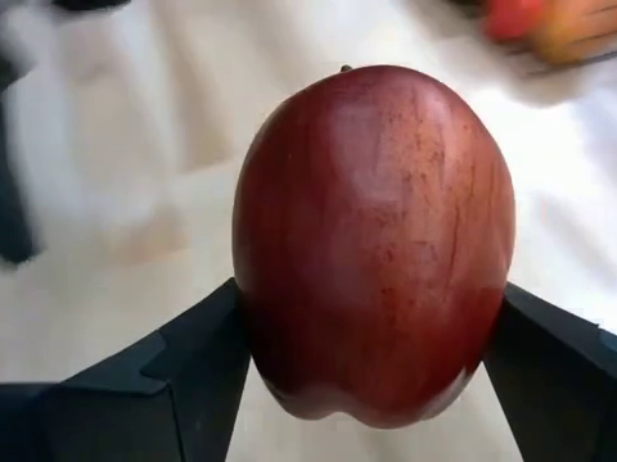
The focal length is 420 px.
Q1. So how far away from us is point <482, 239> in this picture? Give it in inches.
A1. 3.0in.

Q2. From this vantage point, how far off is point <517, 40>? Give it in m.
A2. 0.342m.

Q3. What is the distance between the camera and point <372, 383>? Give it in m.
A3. 0.075m.

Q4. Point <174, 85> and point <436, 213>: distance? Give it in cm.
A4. 25.4cm.

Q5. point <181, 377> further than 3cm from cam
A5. Yep.

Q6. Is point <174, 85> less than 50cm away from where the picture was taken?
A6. Yep.

